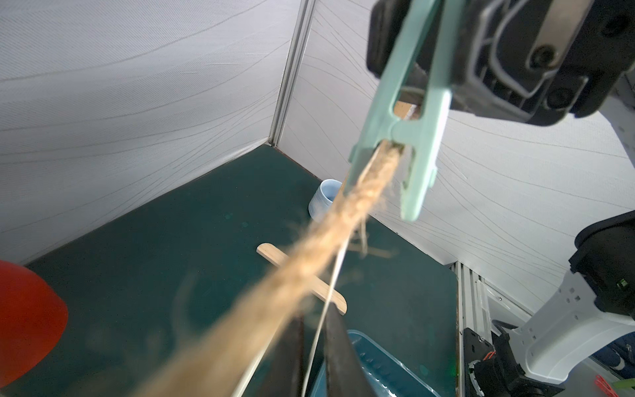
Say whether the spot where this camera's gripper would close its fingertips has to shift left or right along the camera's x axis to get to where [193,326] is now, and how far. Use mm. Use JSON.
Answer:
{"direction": "left", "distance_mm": 199}

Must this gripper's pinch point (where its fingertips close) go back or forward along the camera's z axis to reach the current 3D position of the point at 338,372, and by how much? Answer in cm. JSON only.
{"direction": "back", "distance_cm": 3.4}

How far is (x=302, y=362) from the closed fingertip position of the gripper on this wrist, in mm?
17

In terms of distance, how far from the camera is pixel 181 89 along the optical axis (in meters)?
0.41

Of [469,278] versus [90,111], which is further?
[469,278]

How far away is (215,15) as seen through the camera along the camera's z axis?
387 millimetres

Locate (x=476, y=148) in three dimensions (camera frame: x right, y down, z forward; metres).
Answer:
(0.395, -0.101, 0.540)

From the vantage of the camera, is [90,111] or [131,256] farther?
[131,256]

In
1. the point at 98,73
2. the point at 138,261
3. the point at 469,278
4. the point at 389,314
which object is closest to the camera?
the point at 98,73

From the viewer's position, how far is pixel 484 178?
0.56 m

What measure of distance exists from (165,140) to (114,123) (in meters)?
0.10

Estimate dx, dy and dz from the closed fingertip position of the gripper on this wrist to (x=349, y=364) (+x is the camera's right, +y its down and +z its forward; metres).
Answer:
(0.010, -0.005, -0.032)

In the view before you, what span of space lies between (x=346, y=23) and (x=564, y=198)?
2.096 feet

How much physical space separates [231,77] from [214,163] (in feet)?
0.72

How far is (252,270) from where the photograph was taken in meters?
0.46

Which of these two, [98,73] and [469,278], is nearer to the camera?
[98,73]

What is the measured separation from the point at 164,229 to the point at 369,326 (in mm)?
462

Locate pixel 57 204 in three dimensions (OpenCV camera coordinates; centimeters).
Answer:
(-39.2, 1.7, 33.7)

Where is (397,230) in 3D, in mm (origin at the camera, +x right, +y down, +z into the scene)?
(281, 121, 752)

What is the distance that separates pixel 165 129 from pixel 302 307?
418mm

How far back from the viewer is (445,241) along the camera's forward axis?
68.6cm

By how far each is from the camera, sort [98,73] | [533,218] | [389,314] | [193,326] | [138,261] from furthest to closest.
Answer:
[533,218]
[389,314]
[138,261]
[193,326]
[98,73]

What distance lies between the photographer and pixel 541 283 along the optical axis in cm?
60.5

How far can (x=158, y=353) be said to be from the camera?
0.33 m

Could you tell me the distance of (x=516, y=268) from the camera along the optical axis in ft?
2.03

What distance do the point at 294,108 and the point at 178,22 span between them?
42.2 centimetres

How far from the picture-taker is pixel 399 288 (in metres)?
0.55
